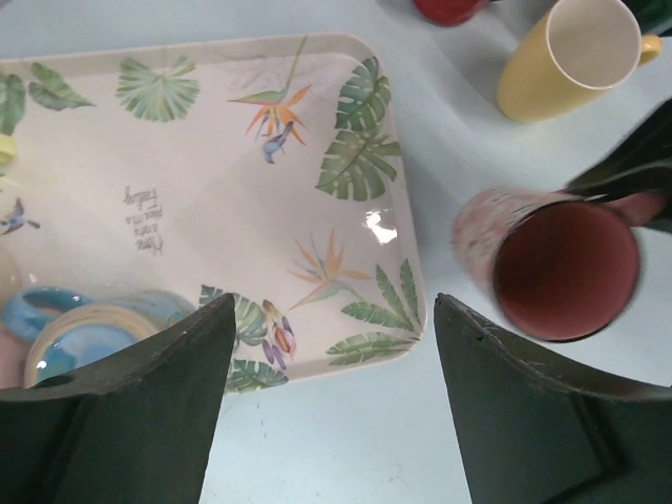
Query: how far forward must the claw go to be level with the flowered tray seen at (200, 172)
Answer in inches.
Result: Roughly 8.1 in.
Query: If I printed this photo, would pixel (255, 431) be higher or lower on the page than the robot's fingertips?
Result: Lower.
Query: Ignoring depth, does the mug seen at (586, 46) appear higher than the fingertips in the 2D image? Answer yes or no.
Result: Yes.
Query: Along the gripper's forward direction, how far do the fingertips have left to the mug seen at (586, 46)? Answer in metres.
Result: Roughly 0.286 m.
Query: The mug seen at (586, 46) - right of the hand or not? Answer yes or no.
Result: Yes.
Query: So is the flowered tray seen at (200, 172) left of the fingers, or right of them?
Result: Left.
